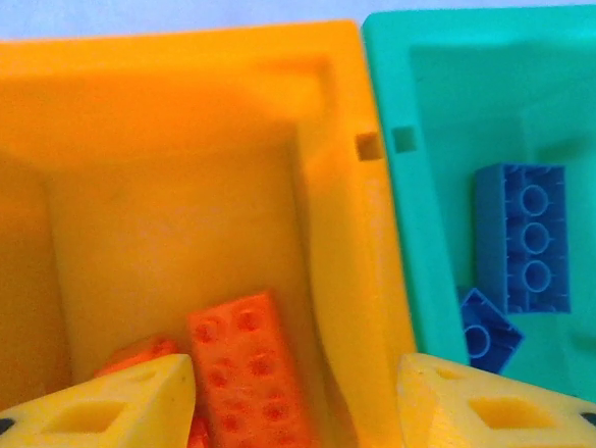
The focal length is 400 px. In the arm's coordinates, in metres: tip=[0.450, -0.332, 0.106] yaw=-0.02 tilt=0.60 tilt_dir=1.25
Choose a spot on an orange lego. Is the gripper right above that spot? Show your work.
Orange lego: at (249, 370)
Spot straight below the gripper: (263, 336)
Gap right in the picture ~ -0.005 m
Gap up in the picture ~ -0.012 m
Picture right, in the arm's axes = (cos(yaw), sin(yaw)) = (cos(-0.02), sin(-0.02)) = (1.000, -0.020)
Picture up, in the arm's axes = (-sin(yaw), cos(yaw)) = (0.020, 1.000)
Move = gap right * picture right + gap up * picture up = -0.005 * (1.000, -0.020) + (-0.012) * (0.020, 1.000) = (-0.005, -0.012) m
Target = tip + move = (0.450, -0.332) + (-0.005, -0.012) = (0.445, -0.344) m
Distance to move = sqrt((-0.005)**2 + (-0.012)**2) = 0.013 m
Lined up (within 0.02 m)? 0.013 < 0.02, so yes
